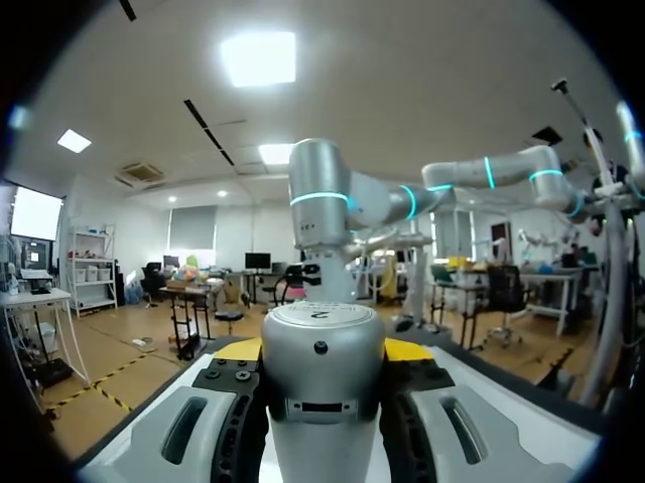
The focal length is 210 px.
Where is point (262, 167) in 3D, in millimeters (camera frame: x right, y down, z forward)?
(-1143, -1434, 3463)

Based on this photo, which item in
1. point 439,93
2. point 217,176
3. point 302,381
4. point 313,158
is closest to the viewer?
point 302,381

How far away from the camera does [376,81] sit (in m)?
1.53

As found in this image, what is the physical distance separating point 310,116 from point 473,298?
9.137ft

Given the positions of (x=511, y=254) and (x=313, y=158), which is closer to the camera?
(x=313, y=158)

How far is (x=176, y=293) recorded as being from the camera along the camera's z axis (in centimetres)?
156.5

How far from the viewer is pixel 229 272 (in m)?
4.25

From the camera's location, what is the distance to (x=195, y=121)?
1.84m

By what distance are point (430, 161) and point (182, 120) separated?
377.3 centimetres

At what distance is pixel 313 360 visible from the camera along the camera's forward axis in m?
0.07

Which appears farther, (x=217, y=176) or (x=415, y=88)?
(x=217, y=176)

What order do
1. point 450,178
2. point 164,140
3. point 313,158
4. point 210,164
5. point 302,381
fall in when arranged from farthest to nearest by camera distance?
point 210,164 → point 164,140 → point 450,178 → point 313,158 → point 302,381

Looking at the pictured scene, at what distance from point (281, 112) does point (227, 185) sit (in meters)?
2.33

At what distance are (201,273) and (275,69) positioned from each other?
2.07 metres

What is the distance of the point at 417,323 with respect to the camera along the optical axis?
198.6cm

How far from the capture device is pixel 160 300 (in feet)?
12.67

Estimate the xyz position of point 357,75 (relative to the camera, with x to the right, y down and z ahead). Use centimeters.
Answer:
(27.6, -160.1, 148.5)

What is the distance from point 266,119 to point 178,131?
1190mm

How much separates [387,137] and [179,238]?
4906mm

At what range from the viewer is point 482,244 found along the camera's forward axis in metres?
4.08

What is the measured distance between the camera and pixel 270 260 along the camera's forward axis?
14.823ft

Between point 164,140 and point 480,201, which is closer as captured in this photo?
point 164,140

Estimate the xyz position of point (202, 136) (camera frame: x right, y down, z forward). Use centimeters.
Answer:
(-165.7, -149.0, 218.6)
